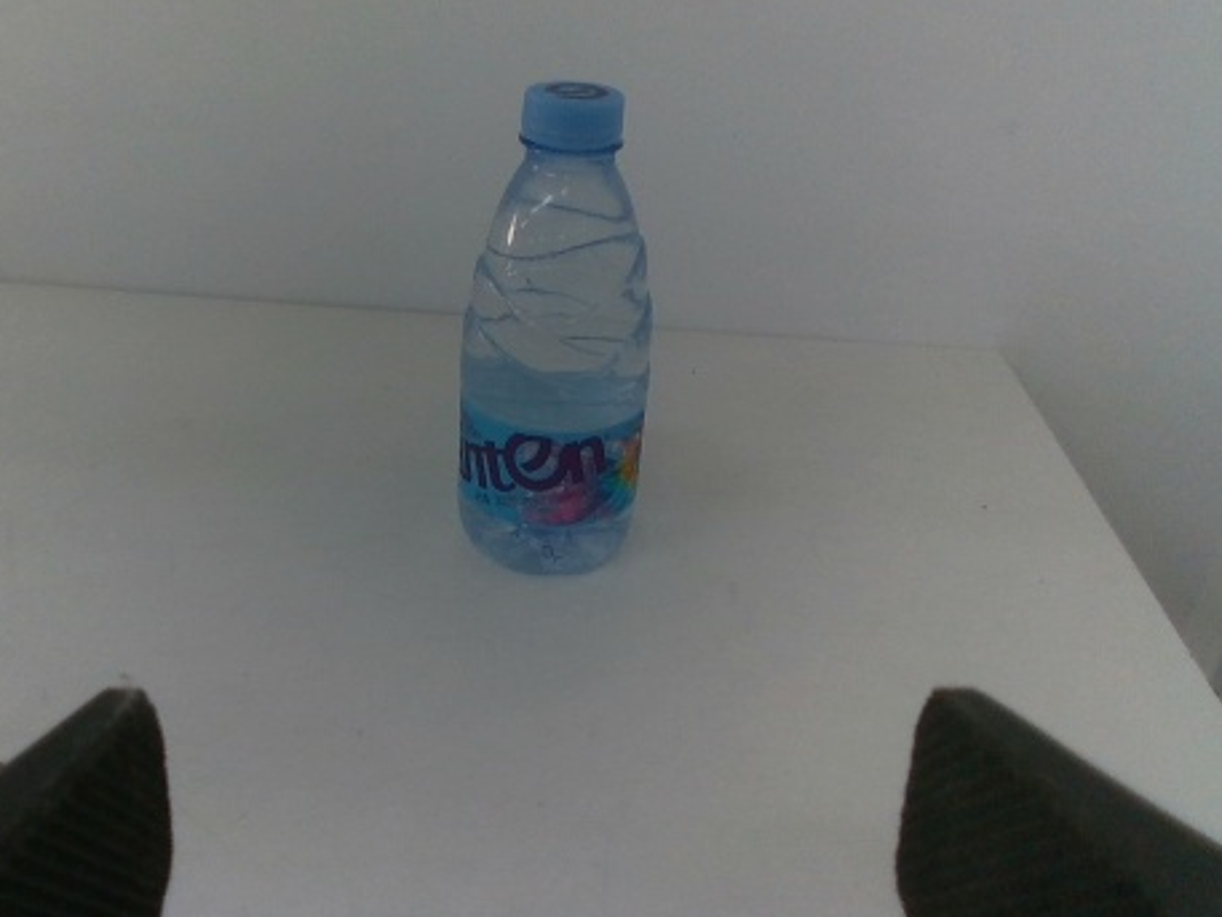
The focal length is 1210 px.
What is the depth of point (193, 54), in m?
0.584
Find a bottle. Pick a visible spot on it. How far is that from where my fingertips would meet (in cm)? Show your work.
Where the fingertips would meet: pixel (530, 789), depth ≈ 11.9 cm
Bottle: pixel (560, 306), depth ≈ 38.9 cm
Forward = object depth - fingertip depth = 38.9 - 11.9 = 27.0 cm
Right of the fingertips ≈ 2.6 cm
Down from the fingertips ≈ -8.3 cm
Total distance = √(forward² + right² + down²) = √(27.0² + 2.6² + (-8.3)²) = 28.4 cm
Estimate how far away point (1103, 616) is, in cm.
43.2
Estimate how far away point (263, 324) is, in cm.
62.0
